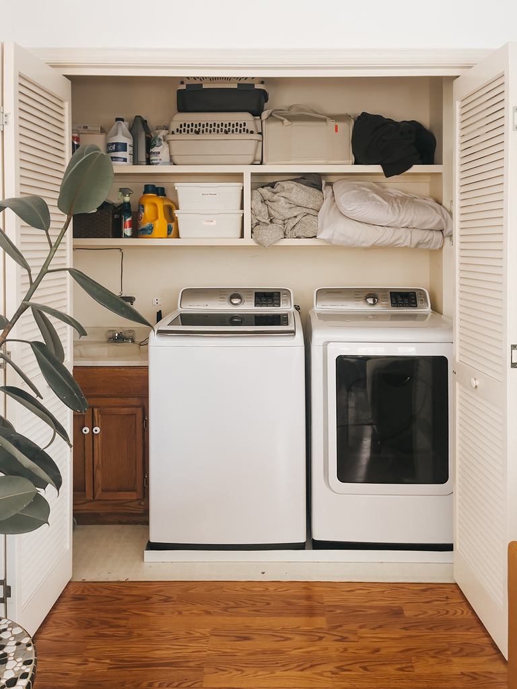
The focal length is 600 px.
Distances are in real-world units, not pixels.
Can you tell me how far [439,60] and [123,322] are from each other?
6.65ft

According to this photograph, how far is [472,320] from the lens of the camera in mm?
2139

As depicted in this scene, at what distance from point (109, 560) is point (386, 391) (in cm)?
139

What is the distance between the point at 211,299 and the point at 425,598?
1671mm

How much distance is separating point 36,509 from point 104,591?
138 cm

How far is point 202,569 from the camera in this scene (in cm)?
253

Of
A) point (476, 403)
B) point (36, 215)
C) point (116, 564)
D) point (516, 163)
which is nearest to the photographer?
point (36, 215)

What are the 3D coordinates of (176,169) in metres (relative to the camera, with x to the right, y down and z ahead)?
(-0.40, -0.85, 2.89)

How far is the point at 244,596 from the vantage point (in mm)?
2311

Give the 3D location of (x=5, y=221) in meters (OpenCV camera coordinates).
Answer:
(-0.76, -0.37, 1.80)

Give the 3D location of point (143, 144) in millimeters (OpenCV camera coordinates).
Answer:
(-580, -1010, 3023)

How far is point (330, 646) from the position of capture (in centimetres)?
200

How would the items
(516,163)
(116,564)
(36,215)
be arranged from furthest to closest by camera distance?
(116,564), (516,163), (36,215)

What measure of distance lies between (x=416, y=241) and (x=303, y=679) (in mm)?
1953

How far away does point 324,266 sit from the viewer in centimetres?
324

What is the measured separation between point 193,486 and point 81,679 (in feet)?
2.90

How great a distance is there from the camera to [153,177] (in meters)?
3.20

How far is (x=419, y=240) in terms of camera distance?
2881 mm

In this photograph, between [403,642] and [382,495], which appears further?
[382,495]

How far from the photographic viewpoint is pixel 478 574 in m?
2.10

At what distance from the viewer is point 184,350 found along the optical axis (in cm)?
251

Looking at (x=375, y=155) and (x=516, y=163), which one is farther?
(x=375, y=155)
